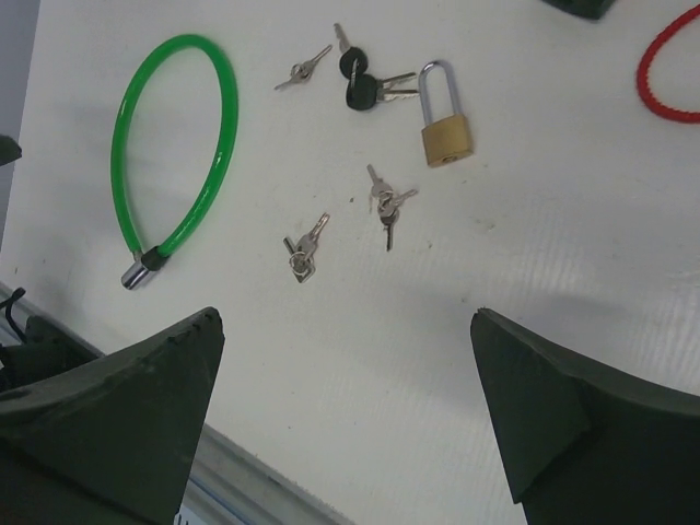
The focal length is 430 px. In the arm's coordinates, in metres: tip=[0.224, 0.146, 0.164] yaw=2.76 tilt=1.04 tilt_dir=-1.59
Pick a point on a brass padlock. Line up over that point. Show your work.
Brass padlock: at (448, 142)
Where the gripper would land: (468, 303)
Error right in the image ~ -0.007 m
Error up in the image ~ 0.104 m
Image right, in the arm's axes = (cos(yaw), sin(yaw)) = (cos(2.76), sin(2.76)) = (-0.928, 0.372)
Image up, in the arm's axes = (-sin(yaw), cos(yaw)) = (-0.372, -0.928)
Move = error right * image right + error up * image up = -0.007 * (-0.928, 0.372) + 0.104 * (-0.372, -0.928) = (-0.032, -0.099) m
Target = tip + move = (0.224, 0.146) + (-0.032, -0.099) = (0.192, 0.047) m
Length of the move = sqrt((-0.032)**2 + (-0.099)**2) = 0.104 m
Lined up already (within 0.02 m)? 0.104 >= 0.02, so no
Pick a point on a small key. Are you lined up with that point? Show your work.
Small key: at (353, 55)
Where the gripper would land: (468, 303)
Error right in the image ~ -0.082 m
Error up in the image ~ 0.186 m
Image right, in the arm's axes = (cos(yaw), sin(yaw)) = (cos(2.76), sin(2.76)) = (-0.928, 0.372)
Image up, in the arm's axes = (-sin(yaw), cos(yaw)) = (-0.372, -0.928)
Move = error right * image right + error up * image up = -0.082 * (-0.928, 0.372) + 0.186 * (-0.372, -0.928) = (0.007, -0.203) m
Target = tip + move = (0.224, 0.146) + (0.007, -0.203) = (0.231, -0.057) m
Length of the move = sqrt(0.007**2 + (-0.203)**2) = 0.203 m
Lined up (within 0.02 m)? 0.203 >= 0.02, so no
